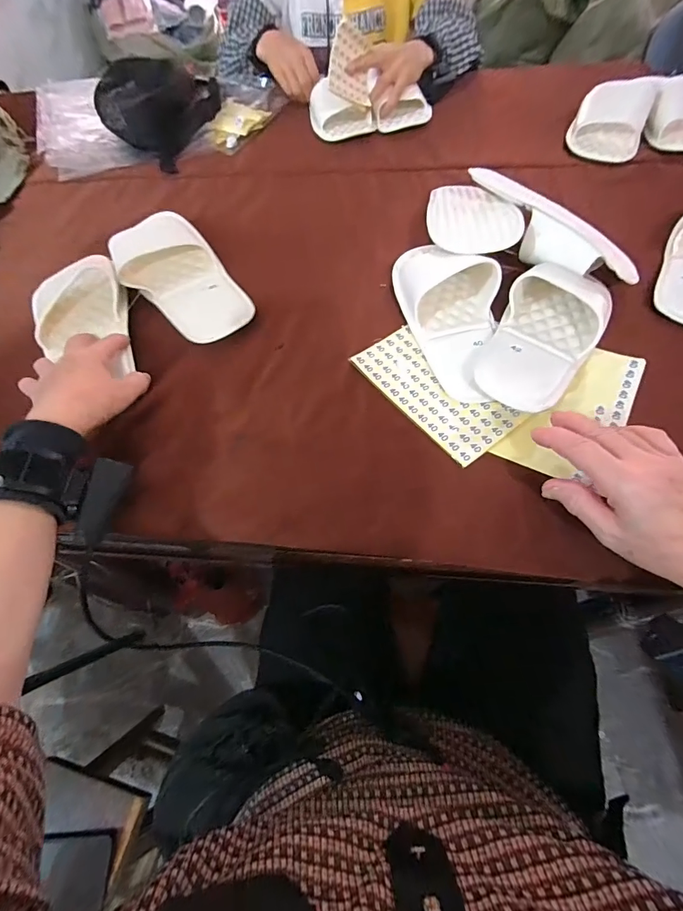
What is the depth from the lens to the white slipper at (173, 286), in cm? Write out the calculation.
Opposite edges: (135, 225), (223, 339)
Physical size across the line of sight ≈ 17.6 cm
Apparent size = √((223 - 135)² + (339 - 225)²) = 144 px
Focal length ≈ 400 px
Depth = focal length · physical size / apparent size = 400 · 17.6 / 144 = 48.9 cm
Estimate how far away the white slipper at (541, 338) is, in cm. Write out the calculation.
Opposite edges: (576, 273), (507, 407)
Physical size across the line of sight ≈ 15.1 cm
Apparent size = √((576 - 507)² + (407 - 273)²) = 151 px
Depth = focal length · physical size / apparent size = 400 · 15.1 / 151 = 40.0 cm
